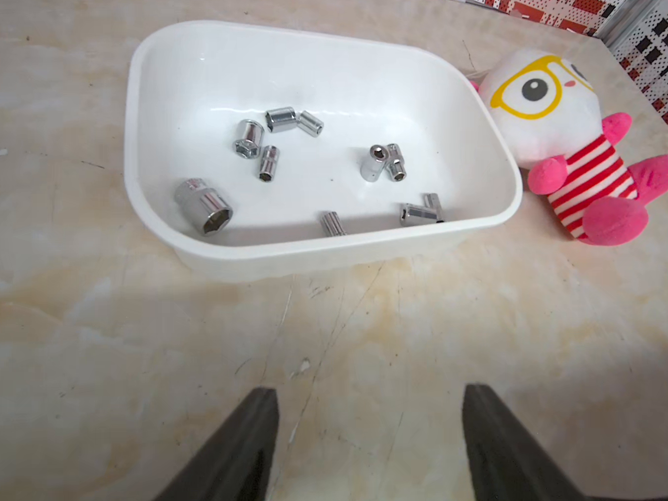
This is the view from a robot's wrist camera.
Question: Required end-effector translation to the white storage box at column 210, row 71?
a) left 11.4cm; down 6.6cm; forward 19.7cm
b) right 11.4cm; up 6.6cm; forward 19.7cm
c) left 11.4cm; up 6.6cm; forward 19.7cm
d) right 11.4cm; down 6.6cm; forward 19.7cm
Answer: c

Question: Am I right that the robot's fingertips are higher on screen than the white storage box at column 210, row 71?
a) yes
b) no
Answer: b

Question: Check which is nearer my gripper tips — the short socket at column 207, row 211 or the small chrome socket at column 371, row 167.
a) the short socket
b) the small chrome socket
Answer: a

